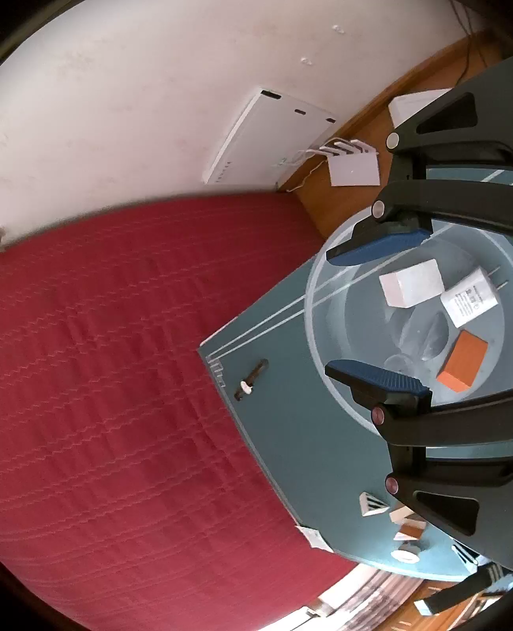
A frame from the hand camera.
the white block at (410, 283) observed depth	162 millimeters.
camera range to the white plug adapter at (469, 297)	130 millimeters.
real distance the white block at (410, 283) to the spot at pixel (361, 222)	108 millimeters.
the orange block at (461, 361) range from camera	146 millimeters.
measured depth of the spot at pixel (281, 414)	404 millimeters.
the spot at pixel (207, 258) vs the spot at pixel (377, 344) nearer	The spot at pixel (377, 344).
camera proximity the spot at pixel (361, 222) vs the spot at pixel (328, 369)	The spot at pixel (361, 222).
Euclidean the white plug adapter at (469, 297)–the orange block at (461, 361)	53 millimeters.
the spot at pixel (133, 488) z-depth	412 millimeters.
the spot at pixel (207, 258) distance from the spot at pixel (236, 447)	551 millimeters.
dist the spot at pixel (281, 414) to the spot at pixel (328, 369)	332 millimeters.
